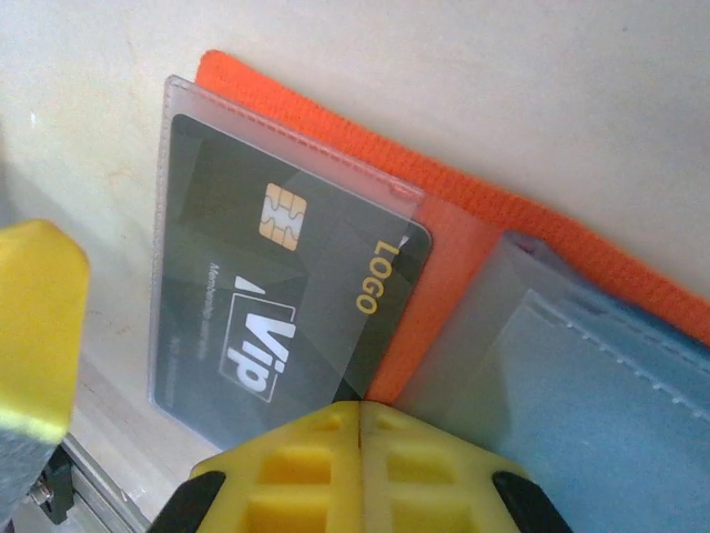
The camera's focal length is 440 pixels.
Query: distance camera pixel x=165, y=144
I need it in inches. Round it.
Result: 4 in.
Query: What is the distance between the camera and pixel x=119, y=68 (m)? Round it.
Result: 0.11 m.
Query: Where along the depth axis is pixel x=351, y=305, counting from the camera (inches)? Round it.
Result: 3 in.
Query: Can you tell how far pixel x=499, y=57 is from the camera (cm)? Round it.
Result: 6 cm.
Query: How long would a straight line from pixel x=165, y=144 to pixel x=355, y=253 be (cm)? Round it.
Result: 5 cm.
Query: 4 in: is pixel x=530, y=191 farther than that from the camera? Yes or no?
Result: No.
